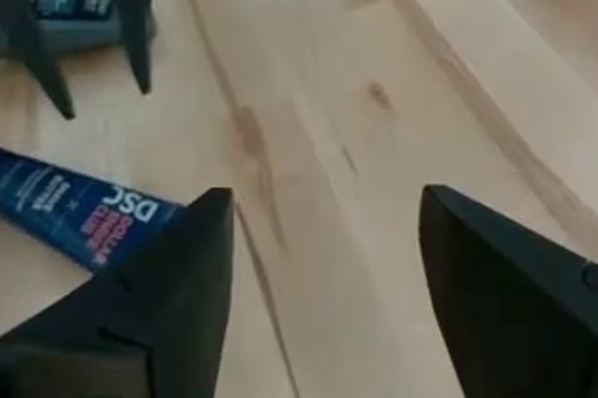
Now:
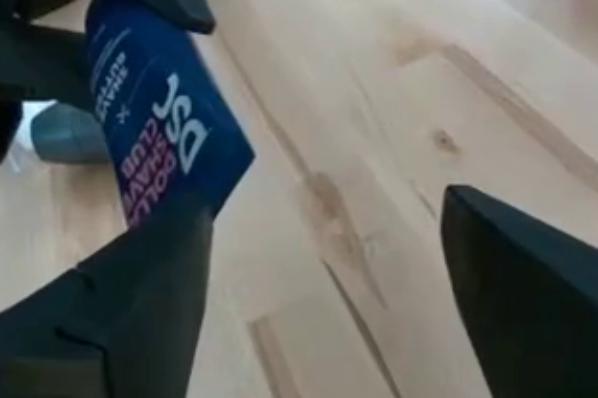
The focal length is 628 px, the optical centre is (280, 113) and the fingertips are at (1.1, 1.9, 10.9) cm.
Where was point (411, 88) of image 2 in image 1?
[356, 34]
